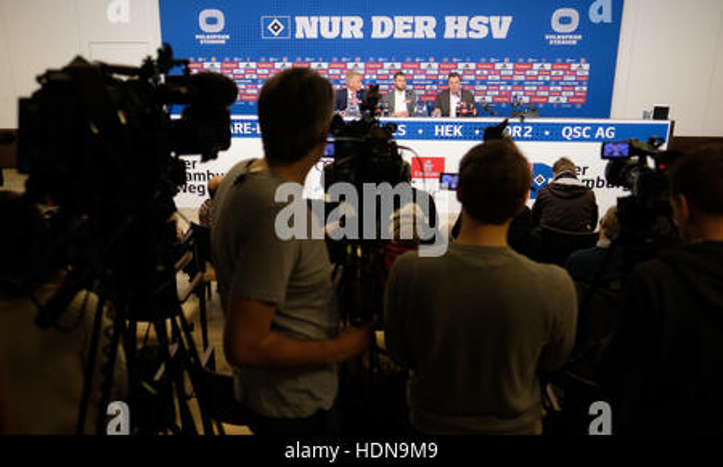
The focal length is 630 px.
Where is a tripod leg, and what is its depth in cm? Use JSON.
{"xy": [90, 368], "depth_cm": 174.9}
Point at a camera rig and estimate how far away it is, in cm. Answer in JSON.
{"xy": [124, 206], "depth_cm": 173.1}
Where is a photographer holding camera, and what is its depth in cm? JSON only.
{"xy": [281, 272], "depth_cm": 156.8}
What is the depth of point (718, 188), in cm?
160.4
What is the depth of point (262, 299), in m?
1.553
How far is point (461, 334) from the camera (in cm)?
163.9
